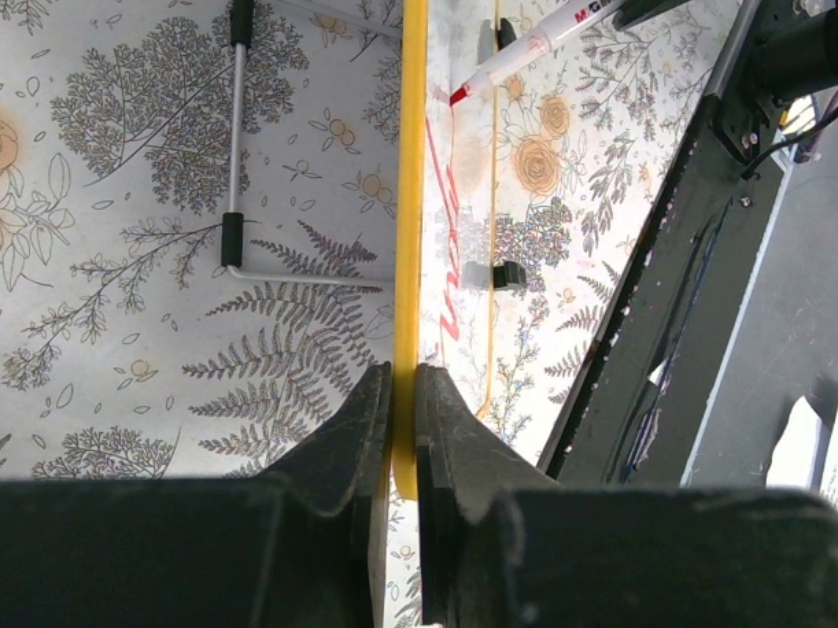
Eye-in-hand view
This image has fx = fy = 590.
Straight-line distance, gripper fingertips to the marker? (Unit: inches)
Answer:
Roughly 4.9 inches.
